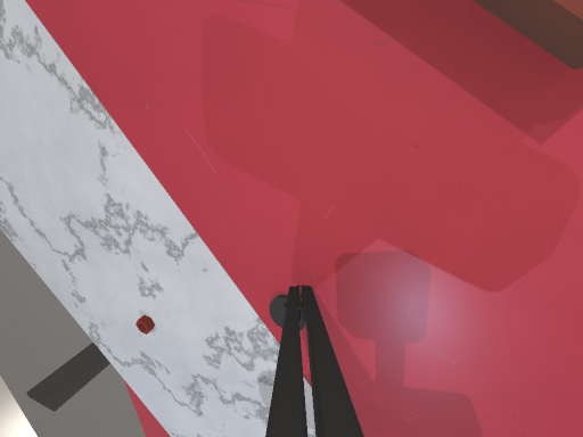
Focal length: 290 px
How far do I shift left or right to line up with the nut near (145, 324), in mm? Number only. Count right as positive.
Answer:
-122
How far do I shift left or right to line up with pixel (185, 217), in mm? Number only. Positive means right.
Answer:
-70
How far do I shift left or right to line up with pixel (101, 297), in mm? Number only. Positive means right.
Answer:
-173
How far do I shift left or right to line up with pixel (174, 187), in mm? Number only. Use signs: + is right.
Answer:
-74
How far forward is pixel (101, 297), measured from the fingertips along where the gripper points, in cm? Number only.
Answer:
7.7
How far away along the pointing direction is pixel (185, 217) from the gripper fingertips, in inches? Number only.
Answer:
1.6
